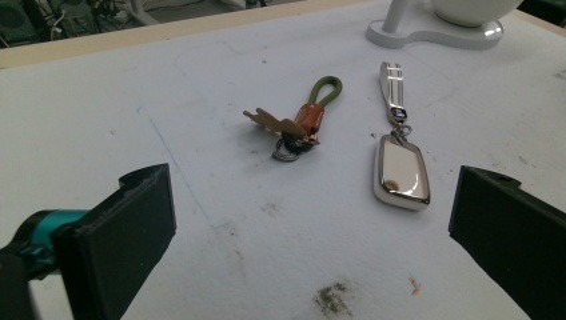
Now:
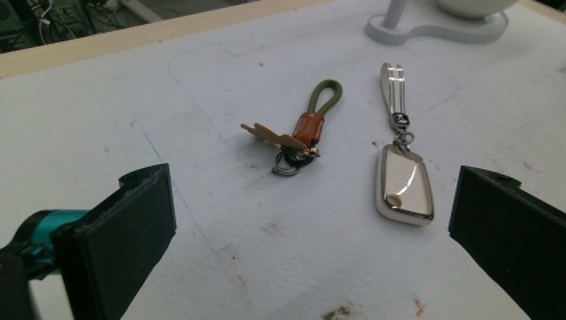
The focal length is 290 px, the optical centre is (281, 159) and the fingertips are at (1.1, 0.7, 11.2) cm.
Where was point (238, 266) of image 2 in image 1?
[236, 241]
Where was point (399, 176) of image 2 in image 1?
[397, 164]
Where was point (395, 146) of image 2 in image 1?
[393, 136]
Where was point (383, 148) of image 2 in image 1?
[381, 138]
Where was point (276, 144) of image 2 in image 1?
[277, 132]
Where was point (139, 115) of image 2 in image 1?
[145, 102]
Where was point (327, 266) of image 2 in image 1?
[324, 244]
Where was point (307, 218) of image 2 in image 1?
[306, 200]
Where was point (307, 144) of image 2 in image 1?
[307, 131]
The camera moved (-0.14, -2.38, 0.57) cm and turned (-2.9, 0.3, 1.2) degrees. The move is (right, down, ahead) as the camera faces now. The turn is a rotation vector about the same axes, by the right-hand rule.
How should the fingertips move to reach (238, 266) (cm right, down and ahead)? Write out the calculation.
Same point in image 1: (236, 241)
Lens distortion: small
With the camera's turn undone = (236, 241) rotated by (2.9, -0.3, -1.2) degrees = (237, 226)
Disparity in y = 226 - 266 = -40 px
Pixels from centre = 226 - 159 = 67 px
Depth = (focal length × move down - pixels from centre × move ahead) / disparity = (290 × (-2.38) - 67 × 0.57) / (-40) = (-690.2 - 38.19) / (-40) = -728.39 / (-40) = 18.2 cm
Right of the camera = (x - centre x) × depth / focal length = (238 - 281) × 18.2 / 290 = -2.7 cm
Down from the camera = (y - centre y) × depth / focal length = (266 - 159) × 18.2 / 290 = 6.7 cm
From the fingertips = (right, down, depth) - fingertips = (-2.7, 6.7, 18.2) - (1.1, 0.7, 11.2) = (-3.8, 6.0, 7.0) cm
Between the fingers? no
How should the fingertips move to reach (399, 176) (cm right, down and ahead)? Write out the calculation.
Same point in image 1: (397, 164)
Lens distortion: small
With the camera's turn undone = (397, 164) rotated by (2.9, -0.3, -1.2) degrees = (395, 147)
Disparity in y = 147 - 176 = -29 px
Pixels from centre = 147 - 159 = -12 px
Depth = (focal length × move down - pixels from centre × move ahead) / disparity = (290 × (-2.38) - (-12) × 0.57) / (-29) = (-690.2 - (-6.84)) / (-29) = -683.36 / (-29) = 23.6 cm
Right of the camera = (x - centre x) × depth / focal length = (399 - 281) × 23.6 / 290 = 9.6 cm
Down from the camera = (y - centre y) × depth / focal length = (176 - 159) × 23.6 / 290 = 1.4 cm
From the fingertips = (right, down, depth) - fingertips = (9.6, 1.4, 23.6) - (1.1, 0.7, 11.2) = (8.5, 0.7, 12.4) cm
Between the fingers? no
